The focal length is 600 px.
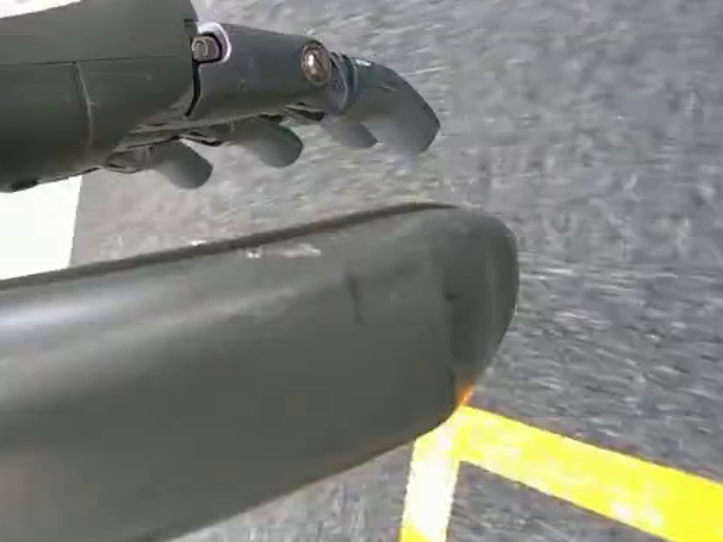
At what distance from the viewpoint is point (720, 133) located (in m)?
0.48

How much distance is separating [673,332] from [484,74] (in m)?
0.29

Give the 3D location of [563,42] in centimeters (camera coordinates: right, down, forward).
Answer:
(17.6, -20.2, 56.2)

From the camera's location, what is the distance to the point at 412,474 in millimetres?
623

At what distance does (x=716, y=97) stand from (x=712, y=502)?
296 millimetres

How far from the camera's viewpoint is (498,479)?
0.56 meters

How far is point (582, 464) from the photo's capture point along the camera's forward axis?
518mm

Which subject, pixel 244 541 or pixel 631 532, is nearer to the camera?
pixel 631 532

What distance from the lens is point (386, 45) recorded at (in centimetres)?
69.3

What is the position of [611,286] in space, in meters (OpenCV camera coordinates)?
(0.200, 0.013, 0.517)

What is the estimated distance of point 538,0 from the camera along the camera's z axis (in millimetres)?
579

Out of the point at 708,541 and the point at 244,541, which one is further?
the point at 244,541

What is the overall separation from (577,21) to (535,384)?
320mm

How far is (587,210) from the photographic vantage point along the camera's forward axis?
53.4 centimetres

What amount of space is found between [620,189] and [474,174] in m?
0.14

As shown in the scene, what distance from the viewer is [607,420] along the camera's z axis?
1.676 feet

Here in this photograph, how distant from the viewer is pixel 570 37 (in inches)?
21.92

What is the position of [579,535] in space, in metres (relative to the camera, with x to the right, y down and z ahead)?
(0.177, 0.218, 0.513)

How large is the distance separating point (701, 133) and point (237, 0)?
25.92 inches

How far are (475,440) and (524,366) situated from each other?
8.7cm
